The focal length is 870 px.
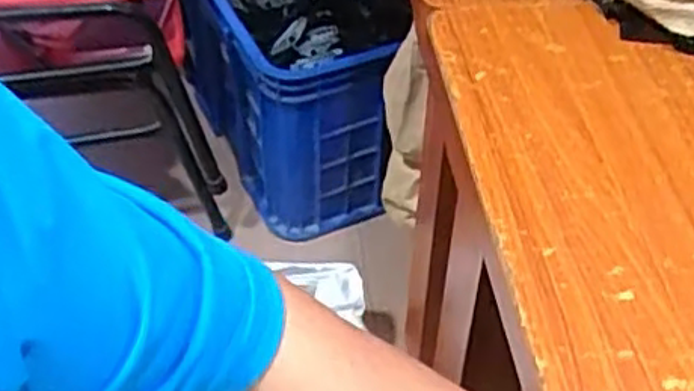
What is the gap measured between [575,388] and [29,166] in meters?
0.292

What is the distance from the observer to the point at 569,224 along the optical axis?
1.675 ft

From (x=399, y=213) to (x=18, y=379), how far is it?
88.2 cm

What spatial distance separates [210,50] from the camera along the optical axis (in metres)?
1.270

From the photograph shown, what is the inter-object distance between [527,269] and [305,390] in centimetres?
20.6

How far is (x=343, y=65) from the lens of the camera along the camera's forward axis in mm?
1071

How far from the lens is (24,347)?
0.248 m

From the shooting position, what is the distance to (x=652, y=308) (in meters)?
0.468

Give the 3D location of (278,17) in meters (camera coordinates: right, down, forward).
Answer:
(-0.102, -0.273, 1.340)

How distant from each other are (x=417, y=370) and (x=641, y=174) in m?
0.264

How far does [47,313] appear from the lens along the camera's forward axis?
25.2 centimetres

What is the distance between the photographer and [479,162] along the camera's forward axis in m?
0.543

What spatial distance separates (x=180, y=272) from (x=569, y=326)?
240mm

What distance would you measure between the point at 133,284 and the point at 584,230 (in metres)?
0.306

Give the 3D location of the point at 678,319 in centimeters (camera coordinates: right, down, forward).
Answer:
(18.0, 6.7, 46.4)

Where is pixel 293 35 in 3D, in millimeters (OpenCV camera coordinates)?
(-76, -236, 1286)

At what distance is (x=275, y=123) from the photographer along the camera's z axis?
3.813 feet

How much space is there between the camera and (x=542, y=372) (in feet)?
1.453
